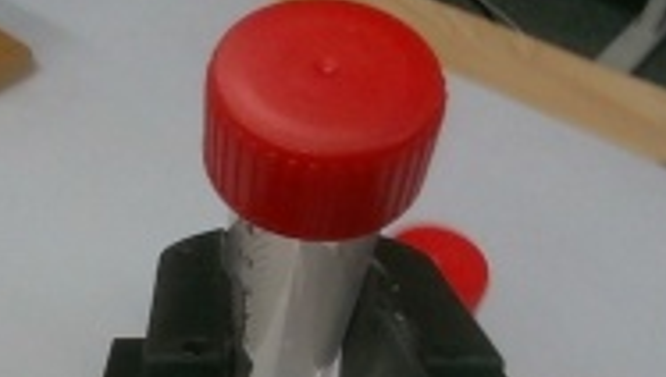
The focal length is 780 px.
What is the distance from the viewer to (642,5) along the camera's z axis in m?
1.87

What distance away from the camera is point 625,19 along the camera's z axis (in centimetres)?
180.5

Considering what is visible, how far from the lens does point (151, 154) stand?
0.35 metres

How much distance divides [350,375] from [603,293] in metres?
0.26

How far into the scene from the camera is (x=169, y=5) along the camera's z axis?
445 mm

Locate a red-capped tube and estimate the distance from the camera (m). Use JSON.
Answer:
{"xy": [315, 215], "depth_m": 0.056}

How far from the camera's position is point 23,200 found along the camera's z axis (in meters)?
0.32

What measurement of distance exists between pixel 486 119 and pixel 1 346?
0.25 m

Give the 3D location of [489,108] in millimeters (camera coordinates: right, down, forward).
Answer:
(76, -39, 407)

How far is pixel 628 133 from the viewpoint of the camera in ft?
1.44

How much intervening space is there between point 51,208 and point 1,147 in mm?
49

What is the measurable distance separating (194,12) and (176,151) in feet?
0.40

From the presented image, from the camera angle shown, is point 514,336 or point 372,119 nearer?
point 372,119

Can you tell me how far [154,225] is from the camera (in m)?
0.32

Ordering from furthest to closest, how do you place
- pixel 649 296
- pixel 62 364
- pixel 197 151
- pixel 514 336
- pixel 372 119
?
pixel 197 151, pixel 649 296, pixel 514 336, pixel 62 364, pixel 372 119

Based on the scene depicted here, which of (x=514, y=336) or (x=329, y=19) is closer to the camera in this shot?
(x=329, y=19)

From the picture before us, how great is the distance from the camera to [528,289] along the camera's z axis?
0.32 meters

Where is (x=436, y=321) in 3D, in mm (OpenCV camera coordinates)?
(10, 13, 78)
